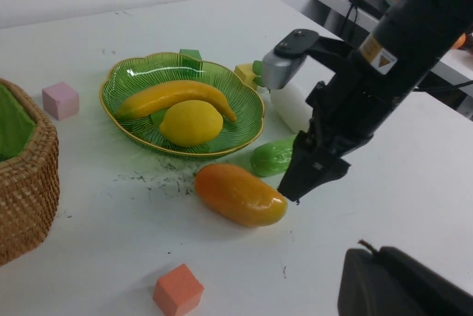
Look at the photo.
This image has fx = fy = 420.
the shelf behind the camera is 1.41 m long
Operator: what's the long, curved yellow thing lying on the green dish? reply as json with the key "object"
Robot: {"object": "banana"}
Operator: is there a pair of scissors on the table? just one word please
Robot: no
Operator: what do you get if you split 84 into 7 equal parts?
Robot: 12 in each part
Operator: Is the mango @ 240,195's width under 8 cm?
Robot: yes
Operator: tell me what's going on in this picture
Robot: a black gripper is reaching in over a pale table with fruit- and vegetable-like items on it. a green dish holds two yellow pieces, with an orange one lying in front of it. there are also a few small colored blocks around and a woven brown basket at the left edge.
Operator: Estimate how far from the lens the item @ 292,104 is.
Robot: Its depth is about 67.0 cm.
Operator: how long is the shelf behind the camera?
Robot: the shelf is 1.41 m long.
